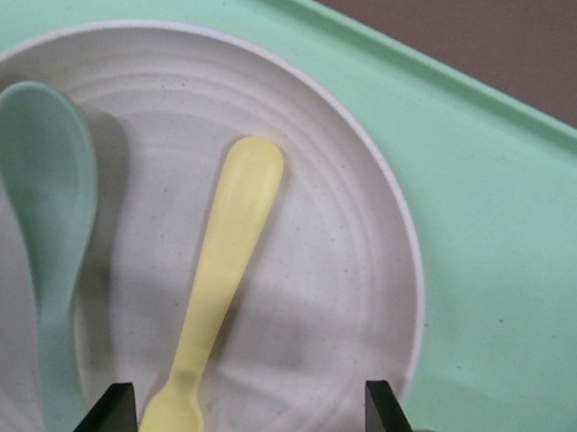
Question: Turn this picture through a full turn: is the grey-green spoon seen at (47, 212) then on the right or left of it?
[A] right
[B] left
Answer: [B]

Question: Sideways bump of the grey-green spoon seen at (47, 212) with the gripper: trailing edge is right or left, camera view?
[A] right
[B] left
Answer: [A]

